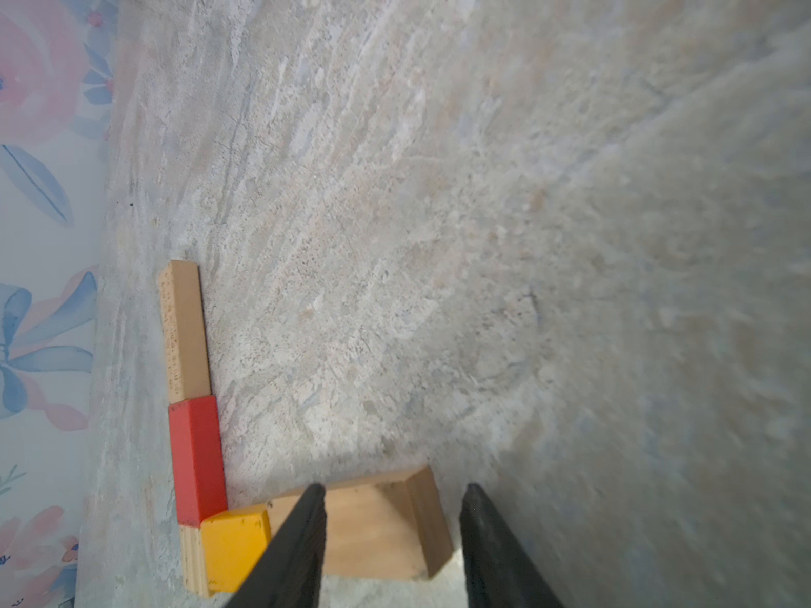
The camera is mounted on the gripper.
The plain wooden block at (188, 372) is roughly 0.02 m across.
Measured end to end, the plain wooden block at (188, 372) is approximately 0.07 m.
In camera coordinates, the red block at (195, 428) has a depth of 0.18 m.
